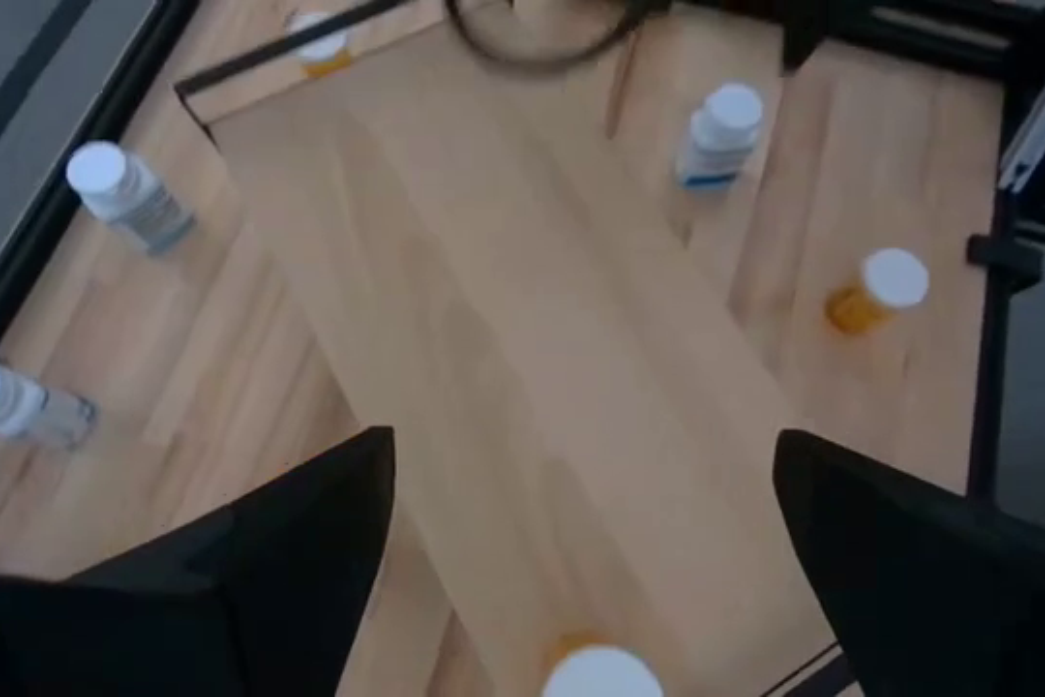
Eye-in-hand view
If you're looking at the white bottle @ column 130, row 202 in the image and want to look at the white cap @ column 895, row 272 next, which way do you shift your gaze, left or right?
Answer: Right
Does moving the white cap @ column 895, row 272 a short way to the right in the image take it farther from the white bottle @ column 130, row 202?
Answer: Yes
